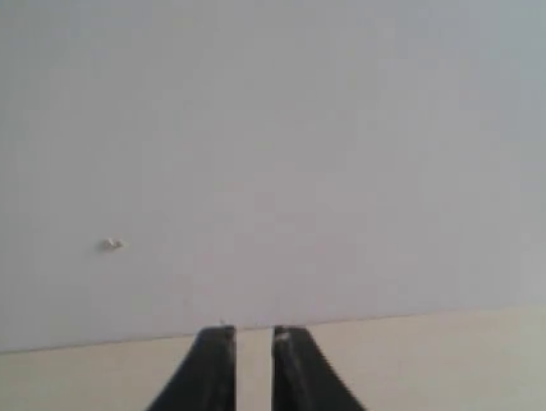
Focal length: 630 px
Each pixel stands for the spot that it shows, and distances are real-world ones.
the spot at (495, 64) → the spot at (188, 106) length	13.4 in
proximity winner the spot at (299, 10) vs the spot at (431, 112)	The spot at (299, 10)
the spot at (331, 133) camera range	26.0 in
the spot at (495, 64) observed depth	27.3 in
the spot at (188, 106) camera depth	23.2 in
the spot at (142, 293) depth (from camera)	26.7 in
